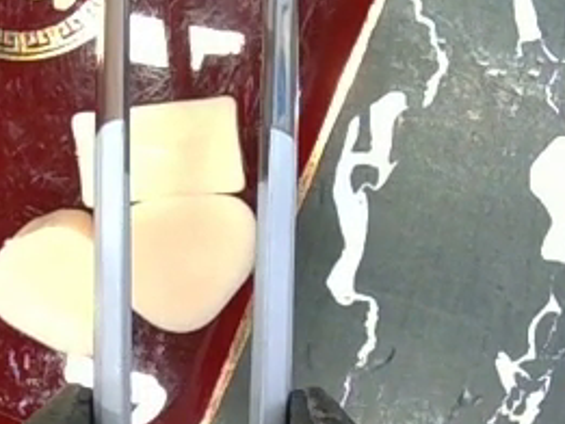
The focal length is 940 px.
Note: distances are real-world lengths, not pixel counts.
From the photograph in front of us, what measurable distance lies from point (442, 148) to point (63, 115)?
0.091 m

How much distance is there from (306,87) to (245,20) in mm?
21

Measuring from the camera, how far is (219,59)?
22.1 cm

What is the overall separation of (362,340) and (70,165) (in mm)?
84

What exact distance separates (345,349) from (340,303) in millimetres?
12

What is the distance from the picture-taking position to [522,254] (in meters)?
0.232

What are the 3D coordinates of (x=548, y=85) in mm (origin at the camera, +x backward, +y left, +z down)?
(-227, -62, -29)

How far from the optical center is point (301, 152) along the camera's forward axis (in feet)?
0.704

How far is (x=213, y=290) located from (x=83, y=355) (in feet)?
0.140

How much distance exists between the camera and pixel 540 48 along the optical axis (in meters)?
0.226

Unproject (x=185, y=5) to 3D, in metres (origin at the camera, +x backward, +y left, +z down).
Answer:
(-0.221, 0.023, -0.047)

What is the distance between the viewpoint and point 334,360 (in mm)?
235

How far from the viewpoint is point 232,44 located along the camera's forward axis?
0.221 metres

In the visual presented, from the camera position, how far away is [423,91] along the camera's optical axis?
22.7 centimetres

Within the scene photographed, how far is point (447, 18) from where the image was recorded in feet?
0.736

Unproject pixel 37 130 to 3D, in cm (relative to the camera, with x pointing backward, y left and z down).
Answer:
(-22.4, 5.9, -1.9)

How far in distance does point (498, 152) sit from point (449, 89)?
1.9 centimetres

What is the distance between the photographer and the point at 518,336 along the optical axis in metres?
0.234
